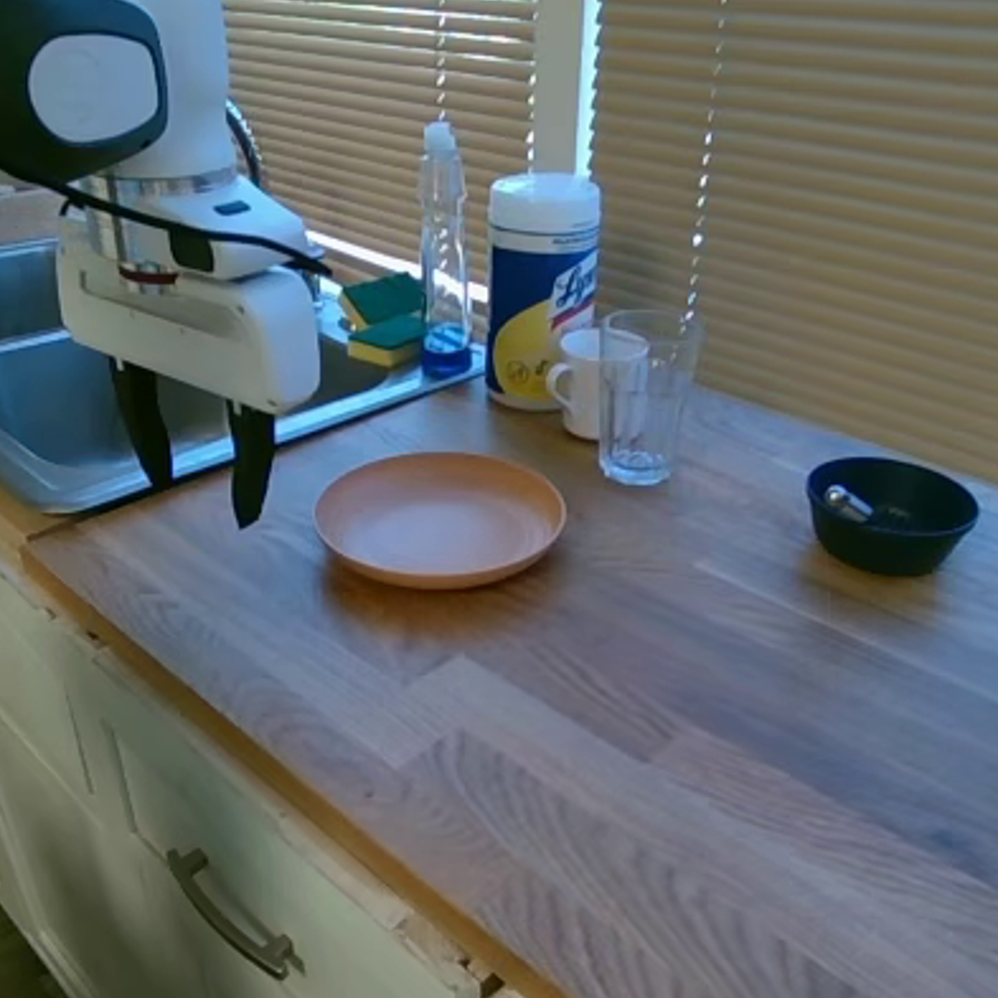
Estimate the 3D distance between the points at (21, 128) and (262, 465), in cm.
24.6
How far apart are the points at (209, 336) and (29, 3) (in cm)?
19.0
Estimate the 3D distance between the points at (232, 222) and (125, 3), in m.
0.11
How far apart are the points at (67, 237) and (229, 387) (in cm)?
14.9
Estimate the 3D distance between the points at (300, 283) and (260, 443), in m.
0.11
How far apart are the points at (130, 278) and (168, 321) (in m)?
0.03
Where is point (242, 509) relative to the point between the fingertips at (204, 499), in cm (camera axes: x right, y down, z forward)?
3.4, 0.9, -3.8
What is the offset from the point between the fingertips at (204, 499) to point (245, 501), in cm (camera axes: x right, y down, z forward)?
3.7, 0.4, -4.1
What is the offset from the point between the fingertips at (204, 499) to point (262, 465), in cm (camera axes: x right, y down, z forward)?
4.8, -1.9, -4.3
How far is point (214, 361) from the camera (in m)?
0.58
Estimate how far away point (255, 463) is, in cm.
62.8
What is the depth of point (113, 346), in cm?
63.6
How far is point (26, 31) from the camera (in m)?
0.42
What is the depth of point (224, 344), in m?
0.57
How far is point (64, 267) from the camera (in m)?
0.63
